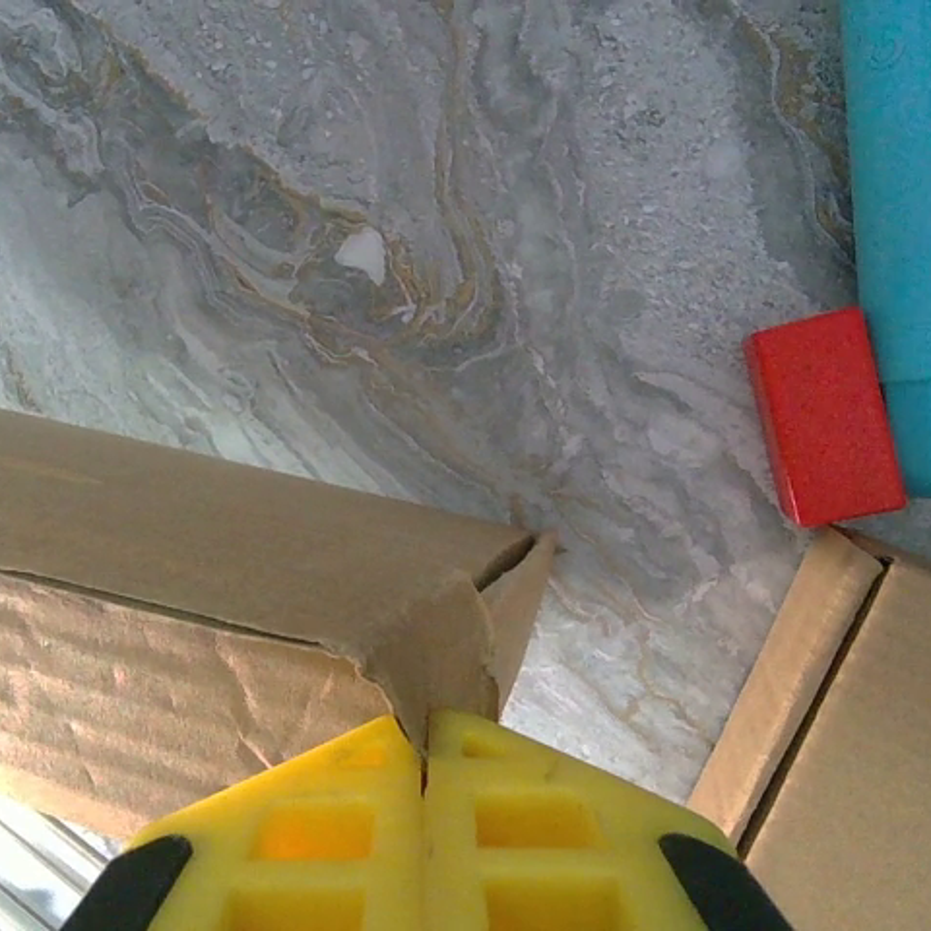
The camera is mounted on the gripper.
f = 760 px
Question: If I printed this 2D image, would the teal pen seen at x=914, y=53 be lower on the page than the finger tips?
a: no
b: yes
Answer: a

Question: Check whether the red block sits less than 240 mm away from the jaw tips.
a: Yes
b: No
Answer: a

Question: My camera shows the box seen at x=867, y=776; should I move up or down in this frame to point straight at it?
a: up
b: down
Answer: b

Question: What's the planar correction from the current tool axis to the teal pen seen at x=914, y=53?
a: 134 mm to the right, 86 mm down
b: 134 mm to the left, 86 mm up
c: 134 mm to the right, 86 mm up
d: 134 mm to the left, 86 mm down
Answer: c

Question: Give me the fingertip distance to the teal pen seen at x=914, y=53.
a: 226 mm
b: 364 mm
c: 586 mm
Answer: a

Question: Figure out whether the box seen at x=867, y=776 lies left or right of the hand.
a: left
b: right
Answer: b

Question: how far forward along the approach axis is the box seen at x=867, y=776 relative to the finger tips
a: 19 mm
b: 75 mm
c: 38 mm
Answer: b

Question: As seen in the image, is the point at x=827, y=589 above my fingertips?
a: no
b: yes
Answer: b

